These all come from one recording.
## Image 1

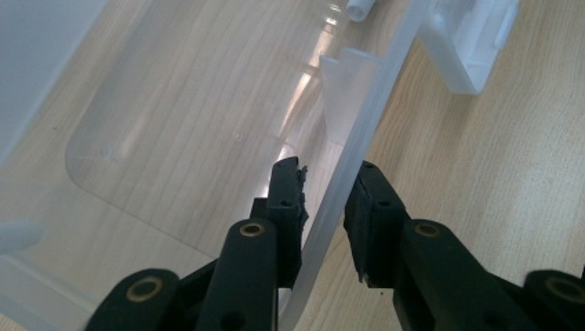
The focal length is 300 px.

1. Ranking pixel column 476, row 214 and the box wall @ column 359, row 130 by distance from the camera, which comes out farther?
Probably pixel column 476, row 214.
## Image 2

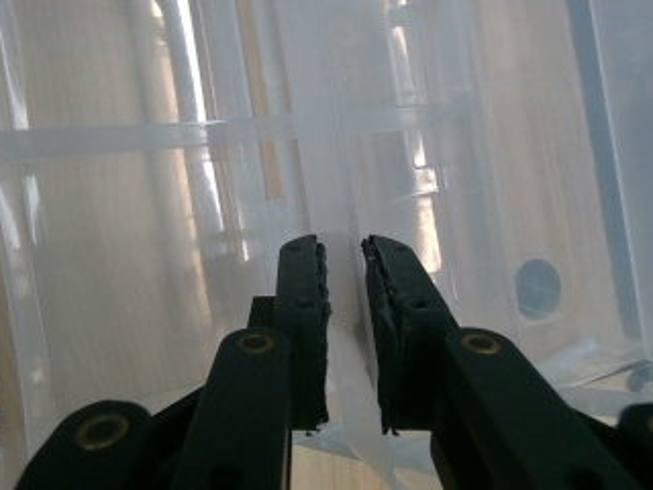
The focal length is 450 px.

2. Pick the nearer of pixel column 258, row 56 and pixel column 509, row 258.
Pixel column 258, row 56.
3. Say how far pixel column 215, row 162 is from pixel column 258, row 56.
Estimated: 0.078 m.
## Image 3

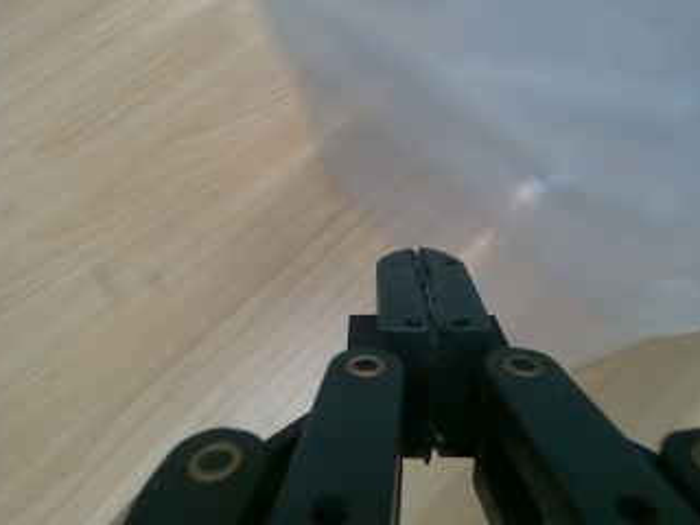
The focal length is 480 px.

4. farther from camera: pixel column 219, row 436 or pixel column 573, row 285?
That would be pixel column 573, row 285.
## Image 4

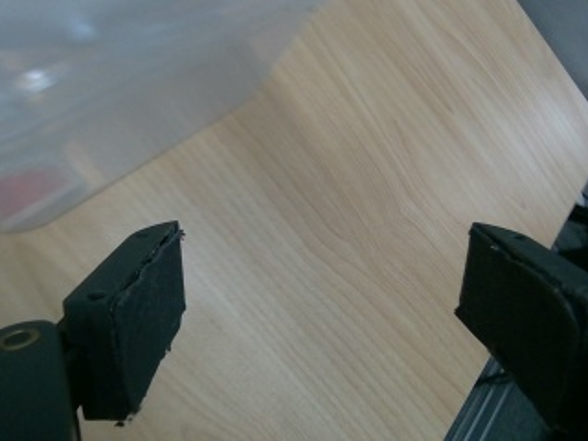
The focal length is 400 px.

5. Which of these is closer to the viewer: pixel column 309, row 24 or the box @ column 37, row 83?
That would be the box @ column 37, row 83.
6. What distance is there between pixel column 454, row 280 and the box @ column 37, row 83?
My estimate is 0.271 m.
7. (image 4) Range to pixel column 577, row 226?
That's 1.371 m.
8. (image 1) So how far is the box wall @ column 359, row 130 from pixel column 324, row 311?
roughly 0.120 m
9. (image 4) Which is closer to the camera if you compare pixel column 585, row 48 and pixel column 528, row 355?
Should be pixel column 528, row 355.
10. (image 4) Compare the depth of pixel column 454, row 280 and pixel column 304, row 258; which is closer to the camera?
Pixel column 304, row 258 is nearer the lens.
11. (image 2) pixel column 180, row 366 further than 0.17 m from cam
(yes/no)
Yes
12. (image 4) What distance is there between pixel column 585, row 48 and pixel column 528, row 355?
Around 2.191 m, point to point.
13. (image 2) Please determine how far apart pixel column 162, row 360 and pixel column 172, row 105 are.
Approximately 0.160 m.
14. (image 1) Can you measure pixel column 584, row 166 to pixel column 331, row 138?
It's about 0.136 m.
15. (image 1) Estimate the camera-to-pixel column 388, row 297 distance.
Approximately 0.163 m.
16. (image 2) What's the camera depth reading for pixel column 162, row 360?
0.264 m, roughly.
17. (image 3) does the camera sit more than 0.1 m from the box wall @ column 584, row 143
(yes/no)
Yes
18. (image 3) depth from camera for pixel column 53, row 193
Pixel column 53, row 193 sits about 0.266 m away.
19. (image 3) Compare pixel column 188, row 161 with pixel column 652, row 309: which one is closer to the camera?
The nearer one is pixel column 652, row 309.
